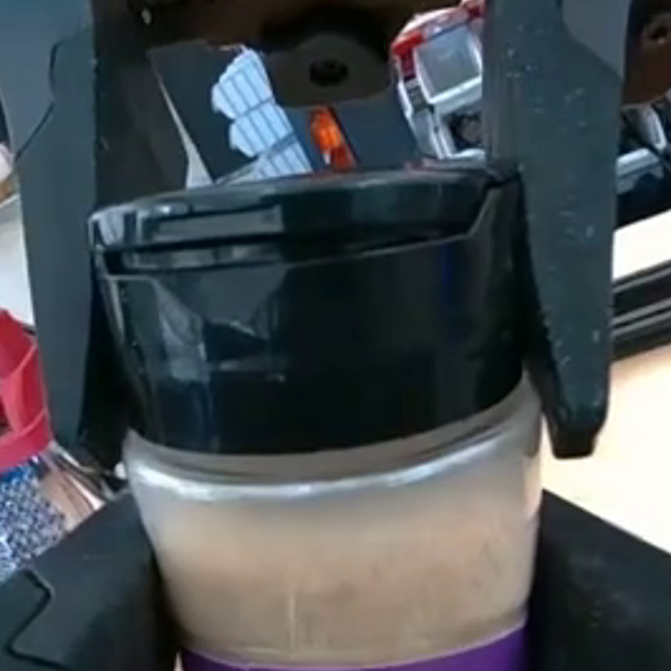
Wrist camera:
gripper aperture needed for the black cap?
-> 1 inch
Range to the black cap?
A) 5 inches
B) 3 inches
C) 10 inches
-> B) 3 inches
